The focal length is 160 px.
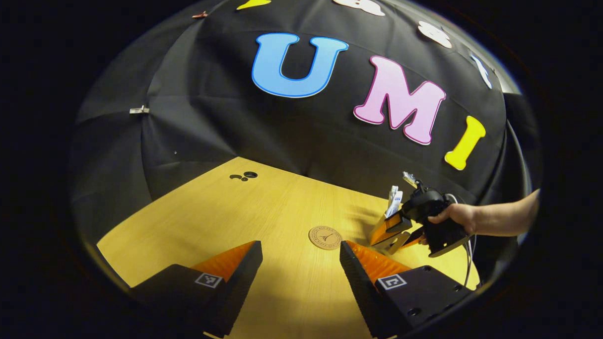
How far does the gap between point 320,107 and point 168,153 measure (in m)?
0.655

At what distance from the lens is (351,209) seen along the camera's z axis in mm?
503

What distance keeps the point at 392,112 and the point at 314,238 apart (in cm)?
52.3

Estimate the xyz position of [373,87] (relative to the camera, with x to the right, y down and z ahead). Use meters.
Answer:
(0.245, -0.321, 0.435)

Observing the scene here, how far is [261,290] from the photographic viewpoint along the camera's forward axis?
18.0 cm

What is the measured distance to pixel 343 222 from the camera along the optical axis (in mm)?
425

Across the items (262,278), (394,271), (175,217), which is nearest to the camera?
(394,271)

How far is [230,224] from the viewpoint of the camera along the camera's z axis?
0.312 m

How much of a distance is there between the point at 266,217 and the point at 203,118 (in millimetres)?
528

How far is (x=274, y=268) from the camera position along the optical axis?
0.769ft

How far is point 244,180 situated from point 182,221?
276mm

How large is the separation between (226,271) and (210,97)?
67.7 centimetres

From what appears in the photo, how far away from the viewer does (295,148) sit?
61.1 cm

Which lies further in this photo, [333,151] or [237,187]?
[333,151]

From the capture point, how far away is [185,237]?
0.756 feet

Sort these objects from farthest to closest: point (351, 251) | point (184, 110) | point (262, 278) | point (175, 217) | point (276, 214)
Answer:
point (184, 110) > point (276, 214) > point (175, 217) > point (262, 278) > point (351, 251)

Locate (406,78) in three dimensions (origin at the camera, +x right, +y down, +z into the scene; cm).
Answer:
(37.9, -38.3, 39.2)

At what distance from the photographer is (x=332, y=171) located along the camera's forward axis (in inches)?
25.04

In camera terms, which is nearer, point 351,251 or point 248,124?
point 351,251

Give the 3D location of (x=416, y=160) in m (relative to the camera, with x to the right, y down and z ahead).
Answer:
(0.476, -0.046, 0.535)

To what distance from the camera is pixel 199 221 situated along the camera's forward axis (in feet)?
0.945

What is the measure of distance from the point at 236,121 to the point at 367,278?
25.76 inches

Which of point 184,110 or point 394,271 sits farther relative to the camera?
point 184,110
